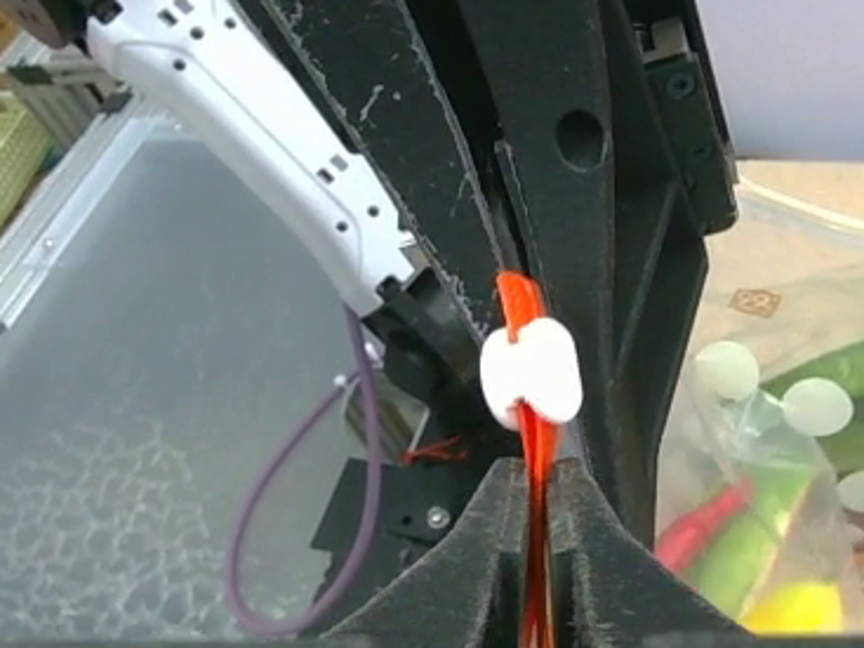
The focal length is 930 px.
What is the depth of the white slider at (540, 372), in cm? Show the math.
Real size: about 1.6 cm
Opposite edges: (481, 382), (578, 366)
Size in the image = sqrt((578 - 481)^2 + (382 - 366)^2) = 98 px
Distance from the camera = focal length * real size / size in the image = 930 * 1.6 / 98 = 15.2 cm
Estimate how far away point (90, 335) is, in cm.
75.7
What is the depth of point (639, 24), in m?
0.174
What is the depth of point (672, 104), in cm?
17.8
